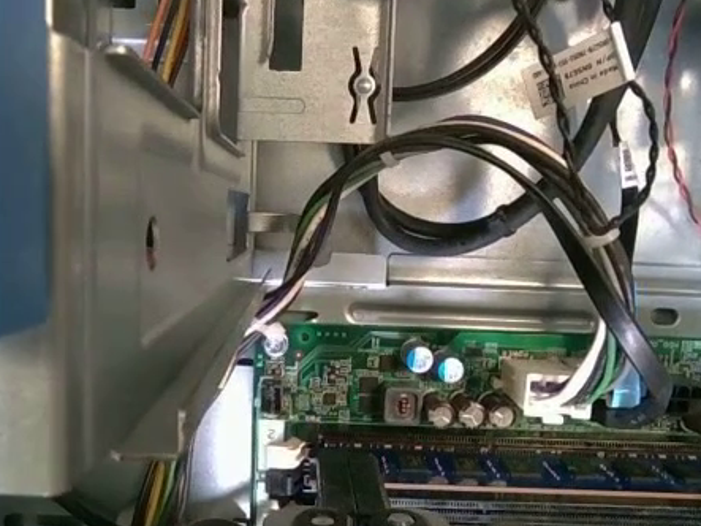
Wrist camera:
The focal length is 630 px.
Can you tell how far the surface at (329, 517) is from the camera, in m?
0.119m

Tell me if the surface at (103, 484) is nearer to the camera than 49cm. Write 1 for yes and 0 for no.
1

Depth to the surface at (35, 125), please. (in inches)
1.5in

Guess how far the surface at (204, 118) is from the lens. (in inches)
3.8in

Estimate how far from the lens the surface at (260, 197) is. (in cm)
19.6cm

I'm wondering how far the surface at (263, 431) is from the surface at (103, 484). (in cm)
6.0cm

